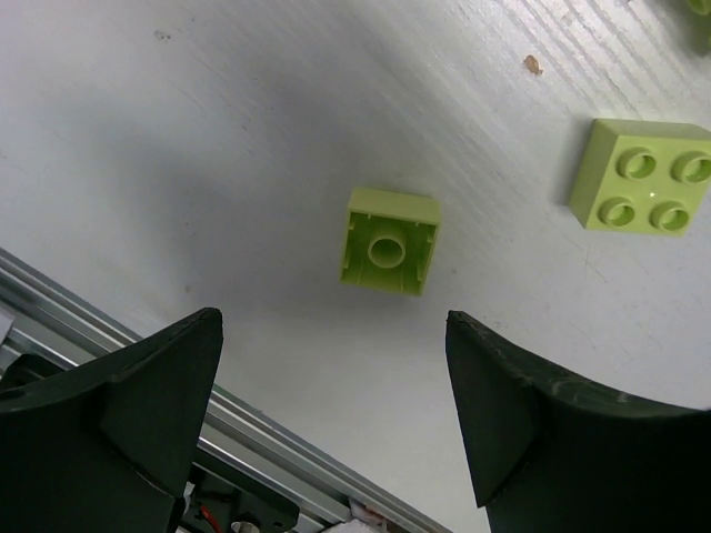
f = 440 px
Q: In a horizontally flipped copy of this photo, which side of the metal rail @ (58,327) would the smaller green lego @ (393,227) be on: left or right?
A: Left.
Q: Does moving the smaller green lego @ (393,227) leftward, as the camera sees it, eat into the gap between it and the small pale yellow-green plastic brick @ (642,180)?
A: No.
Q: In a 1x2 grid whose cells are indexed by decreasing x, which cell contains the small pale yellow-green plastic brick @ (642,180), column 0 or column 1?
A: Column 0.
Q: If you had to point to where the metal rail @ (58,327) isn't, would you point right or left of centre?
A: Right.
Q: Looking from the bottom of the picture upward, is the smaller green lego @ (393,227) seen later than the metal rail @ (58,327)?
A: Yes.
